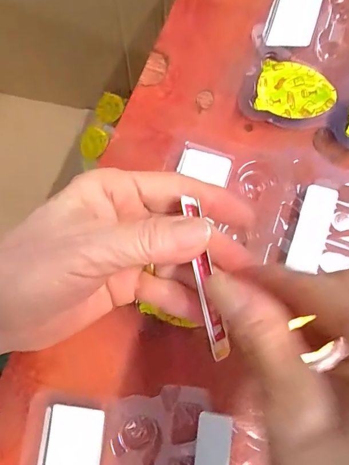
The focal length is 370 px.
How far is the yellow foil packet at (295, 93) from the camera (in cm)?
25.6
